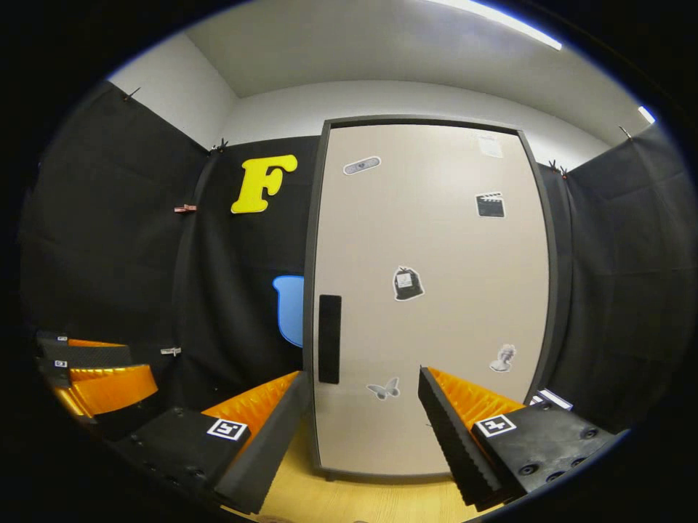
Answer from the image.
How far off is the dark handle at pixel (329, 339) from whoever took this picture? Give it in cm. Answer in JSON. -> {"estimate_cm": 30.9}
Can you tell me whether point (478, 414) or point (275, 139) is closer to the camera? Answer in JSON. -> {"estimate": "point (478, 414)"}
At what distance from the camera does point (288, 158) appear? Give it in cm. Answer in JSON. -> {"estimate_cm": 95.6}
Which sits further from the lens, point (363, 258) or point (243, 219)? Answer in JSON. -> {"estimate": "point (243, 219)"}
